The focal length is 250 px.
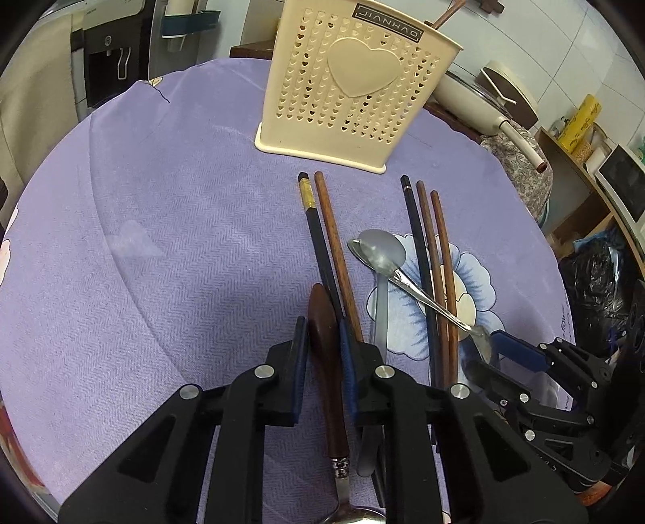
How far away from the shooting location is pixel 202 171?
16.9 cm

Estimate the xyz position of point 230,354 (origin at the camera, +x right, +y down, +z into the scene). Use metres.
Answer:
(-0.045, 0.046, 0.110)

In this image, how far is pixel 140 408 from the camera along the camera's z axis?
0.256 feet

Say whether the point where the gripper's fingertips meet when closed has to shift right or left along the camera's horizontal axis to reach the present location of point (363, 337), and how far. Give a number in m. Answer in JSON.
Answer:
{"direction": "right", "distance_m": 0.023}

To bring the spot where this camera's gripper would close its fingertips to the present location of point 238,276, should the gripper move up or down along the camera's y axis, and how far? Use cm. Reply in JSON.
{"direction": "up", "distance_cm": 2.6}

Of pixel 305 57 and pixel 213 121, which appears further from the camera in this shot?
pixel 213 121

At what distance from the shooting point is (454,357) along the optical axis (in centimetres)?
13.9

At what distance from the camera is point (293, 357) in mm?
88

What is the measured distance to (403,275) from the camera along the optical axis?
0.535 ft

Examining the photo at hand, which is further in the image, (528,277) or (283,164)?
(528,277)

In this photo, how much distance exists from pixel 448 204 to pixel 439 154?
12.9cm

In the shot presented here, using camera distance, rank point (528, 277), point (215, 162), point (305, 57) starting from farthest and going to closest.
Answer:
point (528, 277)
point (215, 162)
point (305, 57)

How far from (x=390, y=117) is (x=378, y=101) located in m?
0.018

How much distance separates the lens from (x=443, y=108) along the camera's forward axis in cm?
59.4

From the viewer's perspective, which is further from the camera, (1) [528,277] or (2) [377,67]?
(1) [528,277]

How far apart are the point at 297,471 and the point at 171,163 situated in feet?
0.741

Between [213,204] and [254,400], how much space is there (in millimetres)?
133

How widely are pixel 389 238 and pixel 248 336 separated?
12.2 centimetres

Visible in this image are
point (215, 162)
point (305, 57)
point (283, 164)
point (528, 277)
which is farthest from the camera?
point (528, 277)

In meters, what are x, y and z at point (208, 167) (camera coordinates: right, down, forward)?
(-0.091, -0.074, 0.173)

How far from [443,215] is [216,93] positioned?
12.22 inches

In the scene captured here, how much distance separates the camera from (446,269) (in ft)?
0.604

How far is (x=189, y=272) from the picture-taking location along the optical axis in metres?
0.125

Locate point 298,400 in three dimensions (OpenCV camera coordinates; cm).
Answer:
(-0.8, 4.5, 7.1)

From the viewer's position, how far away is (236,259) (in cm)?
13.9

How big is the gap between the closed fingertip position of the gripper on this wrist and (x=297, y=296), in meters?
0.021

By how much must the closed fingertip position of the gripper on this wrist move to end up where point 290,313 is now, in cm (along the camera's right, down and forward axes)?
(-1.7, -0.6, 0.1)
